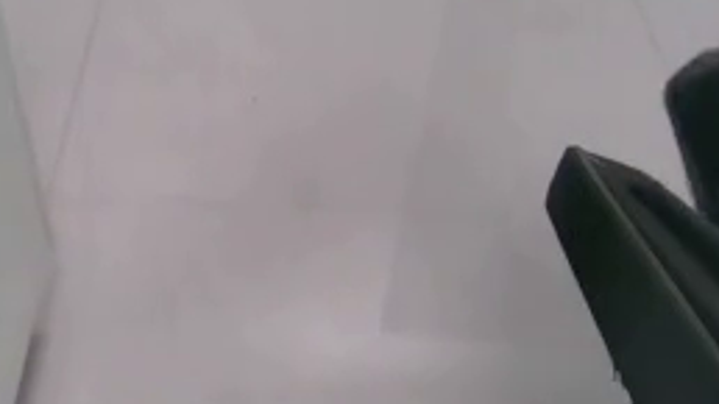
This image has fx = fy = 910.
- how far away is the spot at pixel (695, 266) from the camera in this shot
Use a full sentence.
- The distance from the camera to the spot at pixel (695, 266) is 0.110 metres.
- What's the distance from my viewpoint to the spot at pixel (600, 277)? Use a full sentence.
- Seen from the camera, the spot at pixel (600, 277) lies at a depth of 0.121 metres.
- What is the depth value of the spot at pixel (664, 218)? Use a full sentence.
- The spot at pixel (664, 218) lies at roughly 0.117 metres from the camera.
